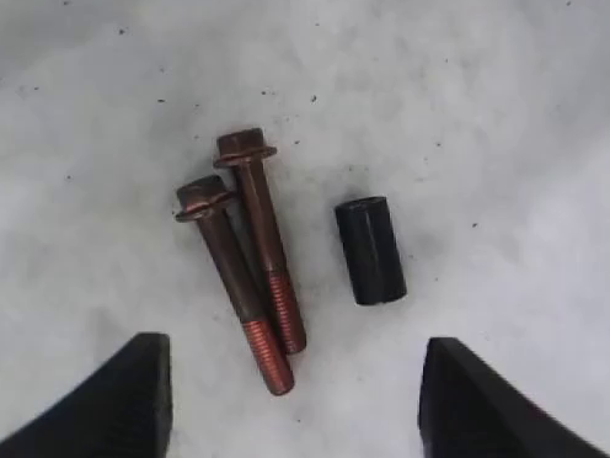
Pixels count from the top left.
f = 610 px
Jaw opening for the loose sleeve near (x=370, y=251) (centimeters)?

1.7cm

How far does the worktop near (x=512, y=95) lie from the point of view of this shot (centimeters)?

22.7cm

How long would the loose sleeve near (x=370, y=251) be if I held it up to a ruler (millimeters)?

35mm

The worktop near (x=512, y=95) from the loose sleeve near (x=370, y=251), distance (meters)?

0.084m

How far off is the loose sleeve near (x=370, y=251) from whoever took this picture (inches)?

7.8in

